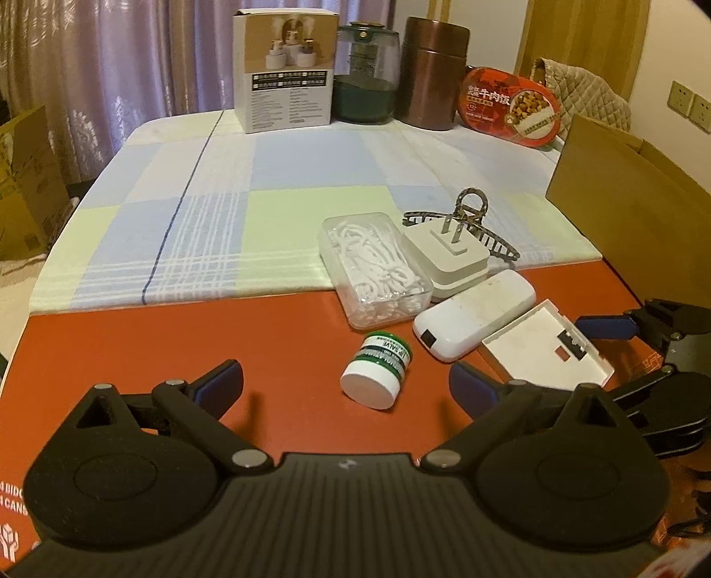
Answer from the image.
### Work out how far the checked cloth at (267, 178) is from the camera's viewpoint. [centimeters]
33.9 cm

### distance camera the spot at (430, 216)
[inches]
11.0 in

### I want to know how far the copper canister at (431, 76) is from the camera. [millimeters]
442 mm

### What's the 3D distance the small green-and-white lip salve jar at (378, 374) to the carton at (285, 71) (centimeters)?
41.0 cm

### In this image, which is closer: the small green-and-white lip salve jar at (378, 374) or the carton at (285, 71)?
The small green-and-white lip salve jar

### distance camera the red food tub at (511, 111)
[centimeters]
49.4 cm

